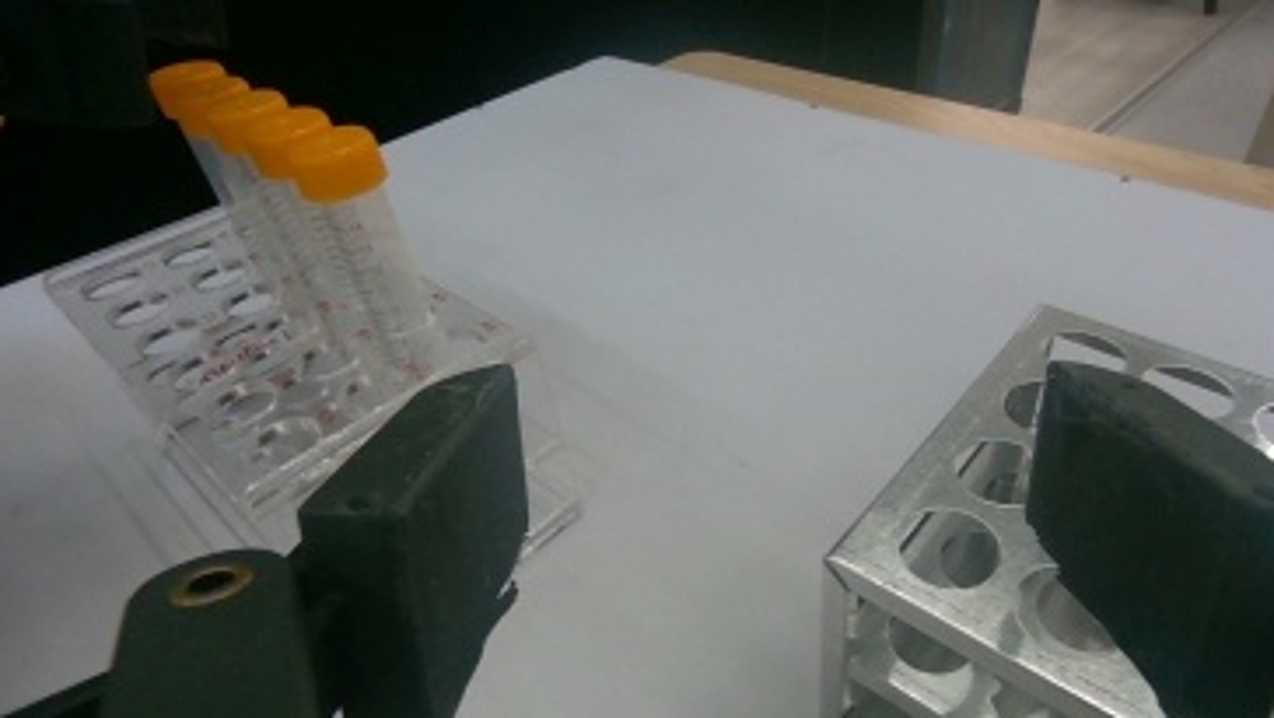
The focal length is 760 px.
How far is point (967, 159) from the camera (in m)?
0.423
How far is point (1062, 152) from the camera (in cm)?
46.2
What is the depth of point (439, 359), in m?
0.199
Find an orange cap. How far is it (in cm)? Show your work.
Position in the image: (334, 159)
Endpoints: (295, 178), (378, 151)
Apparent size = sqrt((378 - 295)**2 + (178 - 151)**2) = 87 px
Real size ~ 2.0 cm
Distance from the camera = focal length * real size / apparent size = 760 * 2.0 / 87 = 17.5 cm
